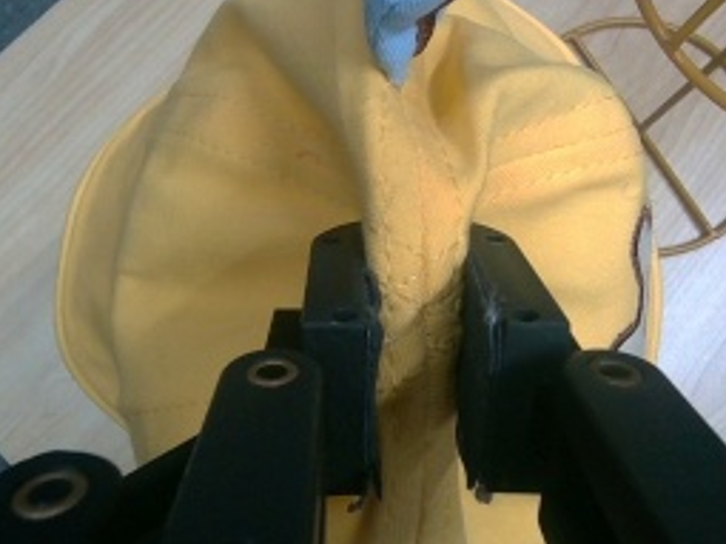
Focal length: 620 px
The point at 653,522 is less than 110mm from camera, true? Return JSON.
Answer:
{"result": true}
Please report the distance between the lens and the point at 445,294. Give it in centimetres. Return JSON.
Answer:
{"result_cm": 9.4}
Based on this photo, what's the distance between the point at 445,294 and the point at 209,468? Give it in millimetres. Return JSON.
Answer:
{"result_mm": 47}
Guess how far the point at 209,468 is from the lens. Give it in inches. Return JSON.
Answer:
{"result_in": 2.3}
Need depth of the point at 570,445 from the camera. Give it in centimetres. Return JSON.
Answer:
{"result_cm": 7.1}
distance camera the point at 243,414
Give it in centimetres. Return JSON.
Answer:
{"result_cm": 6.6}
